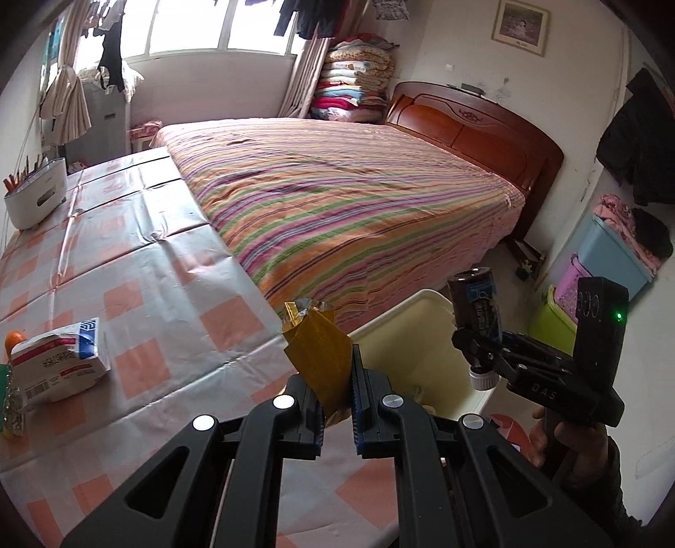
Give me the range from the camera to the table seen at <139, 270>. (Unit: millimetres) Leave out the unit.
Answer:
279
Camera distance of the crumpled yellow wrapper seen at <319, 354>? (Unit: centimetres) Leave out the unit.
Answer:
9
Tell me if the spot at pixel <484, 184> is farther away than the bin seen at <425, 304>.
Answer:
yes
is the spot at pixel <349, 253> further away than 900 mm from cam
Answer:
no
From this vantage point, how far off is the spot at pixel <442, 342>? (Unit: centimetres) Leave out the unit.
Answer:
37
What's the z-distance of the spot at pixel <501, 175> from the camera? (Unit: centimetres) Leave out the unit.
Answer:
155
